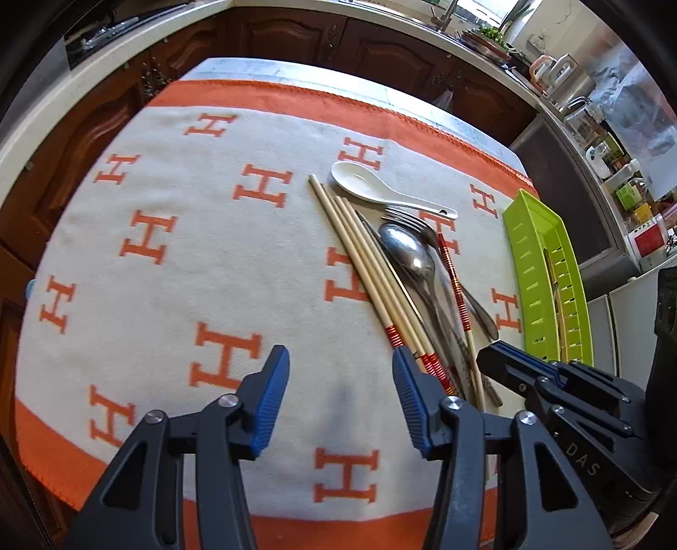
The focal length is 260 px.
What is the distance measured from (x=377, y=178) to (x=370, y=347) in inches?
6.24

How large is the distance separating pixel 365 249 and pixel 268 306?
8.8 centimetres

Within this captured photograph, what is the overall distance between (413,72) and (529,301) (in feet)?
2.626

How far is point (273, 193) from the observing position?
0.686 ft

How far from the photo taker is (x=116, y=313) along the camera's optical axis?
0.141 meters

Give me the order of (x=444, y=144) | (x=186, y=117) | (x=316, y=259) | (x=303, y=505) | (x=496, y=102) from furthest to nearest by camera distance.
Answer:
1. (x=496, y=102)
2. (x=444, y=144)
3. (x=186, y=117)
4. (x=316, y=259)
5. (x=303, y=505)

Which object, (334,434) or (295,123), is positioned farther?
(295,123)

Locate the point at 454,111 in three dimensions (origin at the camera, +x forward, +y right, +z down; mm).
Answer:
(707, 422, -630)

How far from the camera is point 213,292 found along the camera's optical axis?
0.552 ft

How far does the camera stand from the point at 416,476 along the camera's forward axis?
0.154 m

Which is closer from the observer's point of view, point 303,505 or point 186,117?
point 303,505

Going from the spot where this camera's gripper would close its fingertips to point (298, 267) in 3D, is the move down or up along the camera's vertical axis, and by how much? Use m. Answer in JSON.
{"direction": "up", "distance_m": 0.049}

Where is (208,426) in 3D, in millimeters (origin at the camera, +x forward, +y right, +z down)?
(64, -39, 42)

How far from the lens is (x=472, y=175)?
30.6 cm

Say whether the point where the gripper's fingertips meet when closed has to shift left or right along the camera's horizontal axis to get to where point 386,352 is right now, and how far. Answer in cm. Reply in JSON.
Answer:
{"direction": "right", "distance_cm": 3.6}

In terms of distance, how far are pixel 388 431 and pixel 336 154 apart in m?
0.258

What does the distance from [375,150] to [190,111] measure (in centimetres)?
23.2

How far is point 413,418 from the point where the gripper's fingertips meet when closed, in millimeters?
57

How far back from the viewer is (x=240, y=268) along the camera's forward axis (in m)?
0.180

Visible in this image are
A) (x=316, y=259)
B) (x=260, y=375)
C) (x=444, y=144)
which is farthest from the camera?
(x=444, y=144)

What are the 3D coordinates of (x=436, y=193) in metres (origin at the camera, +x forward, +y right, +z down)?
(0.265, 0.112, -0.106)

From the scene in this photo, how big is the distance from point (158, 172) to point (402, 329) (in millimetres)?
261

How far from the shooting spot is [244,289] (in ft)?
0.575

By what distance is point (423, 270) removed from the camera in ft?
0.676

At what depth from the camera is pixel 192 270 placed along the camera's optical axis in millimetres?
169

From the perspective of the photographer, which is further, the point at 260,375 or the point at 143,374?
the point at 143,374

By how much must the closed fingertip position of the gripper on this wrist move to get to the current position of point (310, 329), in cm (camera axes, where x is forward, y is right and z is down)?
(4.7, -1.8, -0.5)
